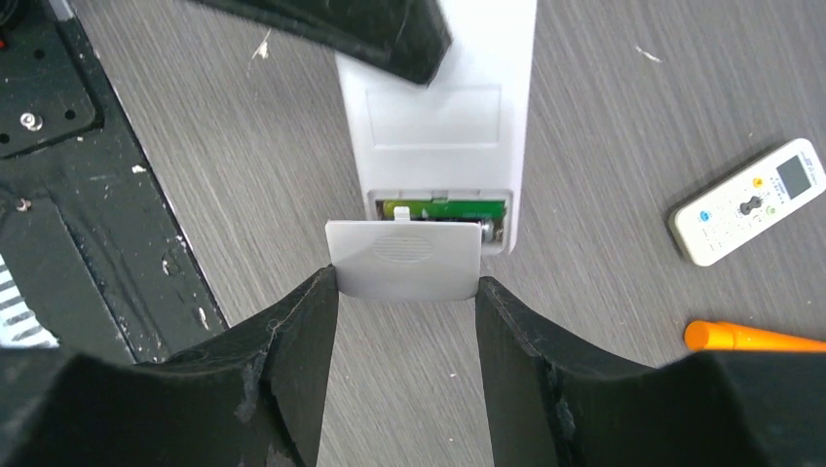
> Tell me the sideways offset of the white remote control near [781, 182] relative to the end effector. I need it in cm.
28.9 cm right, more or less.
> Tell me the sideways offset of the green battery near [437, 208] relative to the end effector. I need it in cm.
1.0 cm right, more or less.
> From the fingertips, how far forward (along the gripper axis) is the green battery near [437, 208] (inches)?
I'd say 0.5 in.
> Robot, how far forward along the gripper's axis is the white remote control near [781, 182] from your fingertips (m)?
It's 0.158 m.
